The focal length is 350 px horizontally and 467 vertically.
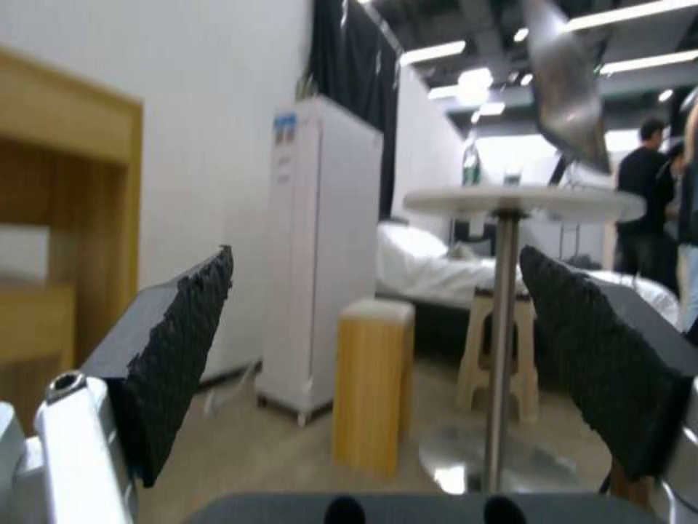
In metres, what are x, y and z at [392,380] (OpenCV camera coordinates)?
(0.134, 0.278, 1.091)

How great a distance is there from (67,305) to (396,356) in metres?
0.811

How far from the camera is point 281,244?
1.427 meters

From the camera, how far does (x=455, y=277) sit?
2137 millimetres

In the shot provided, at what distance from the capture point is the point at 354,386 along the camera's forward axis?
3.751 ft

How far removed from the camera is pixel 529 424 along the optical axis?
4.999 ft

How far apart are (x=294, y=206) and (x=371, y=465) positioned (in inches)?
29.19

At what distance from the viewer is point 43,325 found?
640mm

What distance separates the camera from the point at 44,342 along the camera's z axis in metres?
0.643

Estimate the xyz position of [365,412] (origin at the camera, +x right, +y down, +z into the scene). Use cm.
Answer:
(5.1, 36.1, 112.4)

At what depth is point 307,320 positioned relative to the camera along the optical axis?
1387mm

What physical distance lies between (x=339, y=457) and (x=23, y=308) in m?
0.870

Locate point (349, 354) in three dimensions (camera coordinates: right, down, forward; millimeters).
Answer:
(1, 231, 1156)

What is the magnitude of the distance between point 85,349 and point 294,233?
0.753 m

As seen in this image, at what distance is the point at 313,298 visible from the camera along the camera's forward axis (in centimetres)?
138.0

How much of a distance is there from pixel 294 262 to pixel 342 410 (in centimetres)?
47.1

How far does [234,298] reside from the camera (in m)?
1.787

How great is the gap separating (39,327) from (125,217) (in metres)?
0.201
